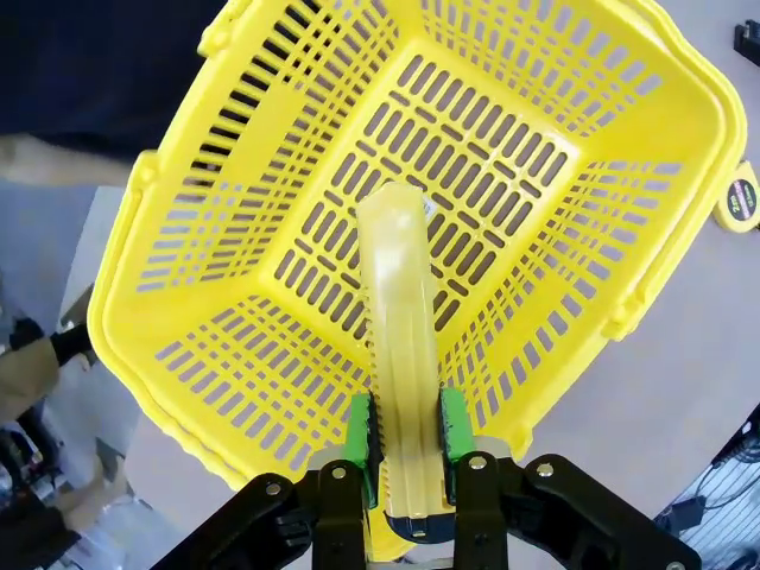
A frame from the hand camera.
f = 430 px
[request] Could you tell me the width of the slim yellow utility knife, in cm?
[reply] 2.1 cm
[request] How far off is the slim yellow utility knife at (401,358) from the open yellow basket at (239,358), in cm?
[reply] 22.2 cm
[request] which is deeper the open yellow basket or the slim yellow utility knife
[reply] the open yellow basket
